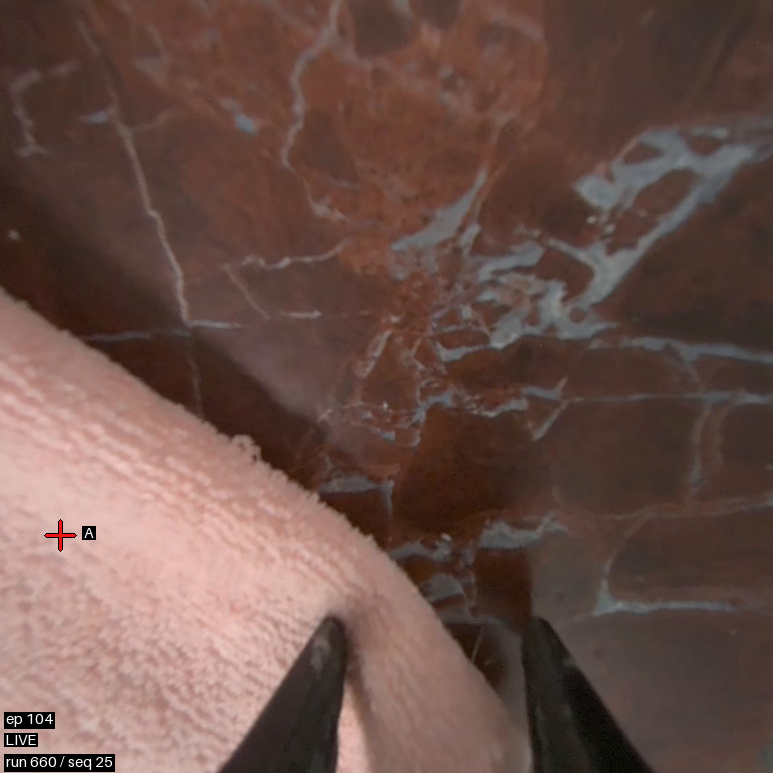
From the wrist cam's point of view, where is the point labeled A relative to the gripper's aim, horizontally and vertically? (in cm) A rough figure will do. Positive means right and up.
-7, +3

